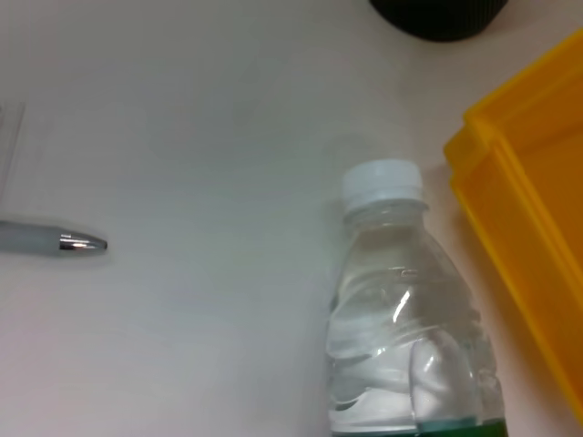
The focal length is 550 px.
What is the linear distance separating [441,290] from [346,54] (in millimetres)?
132

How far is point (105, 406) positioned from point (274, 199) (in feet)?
0.344

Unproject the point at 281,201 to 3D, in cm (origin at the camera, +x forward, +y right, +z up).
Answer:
(24.1, -0.7, 0.8)

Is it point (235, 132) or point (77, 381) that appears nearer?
point (77, 381)

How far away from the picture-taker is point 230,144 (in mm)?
245

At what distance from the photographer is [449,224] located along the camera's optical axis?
0.253 m

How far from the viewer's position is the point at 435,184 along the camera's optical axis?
0.847ft

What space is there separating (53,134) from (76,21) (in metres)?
0.056

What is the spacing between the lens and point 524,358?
0.792 feet

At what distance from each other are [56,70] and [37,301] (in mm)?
100

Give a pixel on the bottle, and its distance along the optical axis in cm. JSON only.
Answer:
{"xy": [401, 310], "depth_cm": 18.7}

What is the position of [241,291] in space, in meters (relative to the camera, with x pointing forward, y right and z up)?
(0.226, -0.023, -0.030)

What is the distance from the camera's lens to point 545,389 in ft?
0.784

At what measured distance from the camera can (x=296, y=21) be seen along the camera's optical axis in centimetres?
27.0

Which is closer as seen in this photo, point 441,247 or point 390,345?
point 390,345

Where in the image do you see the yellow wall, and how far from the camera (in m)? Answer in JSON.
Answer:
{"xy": [537, 208], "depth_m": 0.192}

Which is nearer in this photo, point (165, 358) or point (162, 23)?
point (165, 358)

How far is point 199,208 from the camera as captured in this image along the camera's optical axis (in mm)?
233

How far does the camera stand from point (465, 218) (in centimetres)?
25.6
